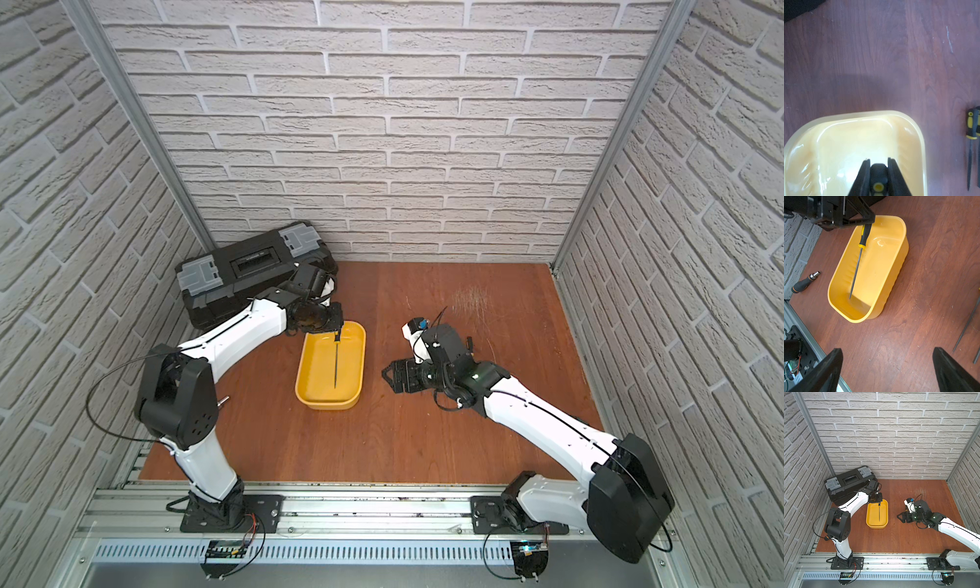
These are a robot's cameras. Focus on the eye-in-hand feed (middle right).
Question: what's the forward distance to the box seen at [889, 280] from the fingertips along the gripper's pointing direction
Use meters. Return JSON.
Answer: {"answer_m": 0.166}

